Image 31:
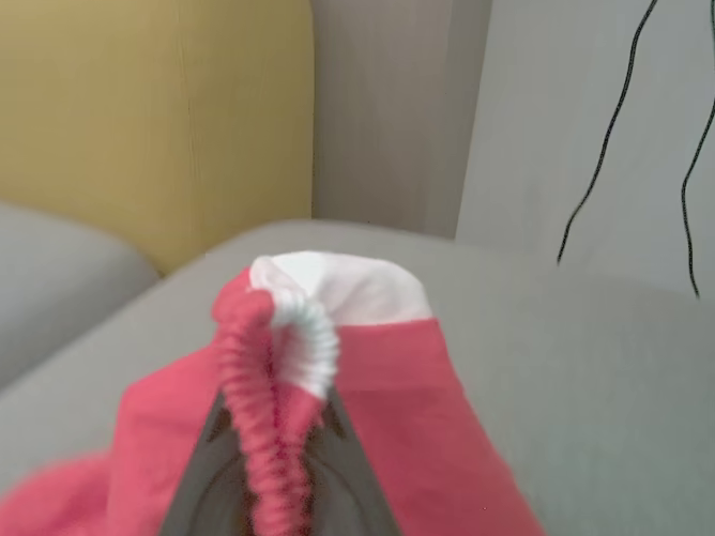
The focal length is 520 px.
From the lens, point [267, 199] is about 28.8 inches away.
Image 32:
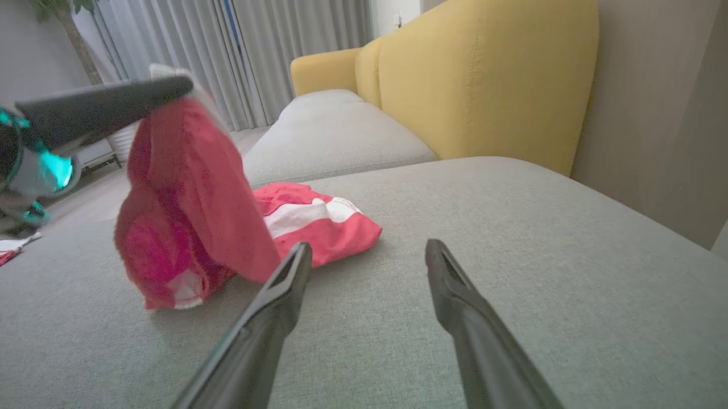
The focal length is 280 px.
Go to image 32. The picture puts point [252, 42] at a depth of 124.5 inches.
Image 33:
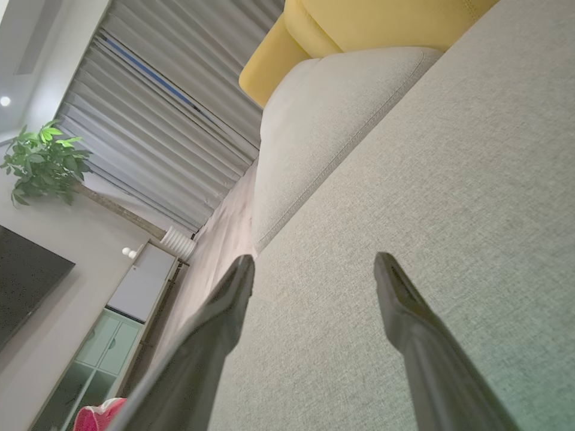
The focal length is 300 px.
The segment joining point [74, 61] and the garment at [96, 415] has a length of 155.5 inches.
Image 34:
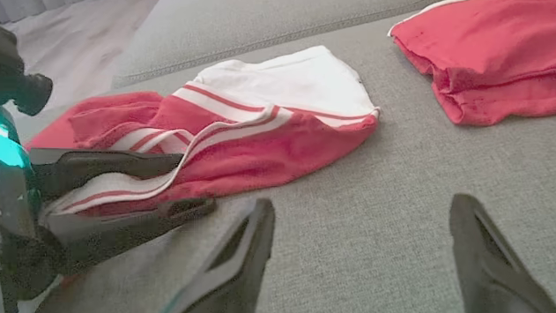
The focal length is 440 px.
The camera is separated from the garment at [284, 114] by 9.8 inches.
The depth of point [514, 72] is 10.2 inches.
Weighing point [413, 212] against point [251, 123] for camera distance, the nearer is point [413, 212].
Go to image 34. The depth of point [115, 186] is 10.4 inches.
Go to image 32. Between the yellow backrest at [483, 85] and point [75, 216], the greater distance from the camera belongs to point [75, 216].
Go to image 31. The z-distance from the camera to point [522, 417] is 12.5 inches.
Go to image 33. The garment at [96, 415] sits 17.6 inches from the camera.
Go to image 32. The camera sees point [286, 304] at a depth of 3.2 inches.
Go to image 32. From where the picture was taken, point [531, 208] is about 12.9 inches away.
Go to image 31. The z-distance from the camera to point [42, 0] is 22.5 inches.
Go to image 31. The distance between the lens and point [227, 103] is 23.9 inches.
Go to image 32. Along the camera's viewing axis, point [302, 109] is 55.9 inches out.
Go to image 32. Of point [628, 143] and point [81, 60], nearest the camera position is point [628, 143].
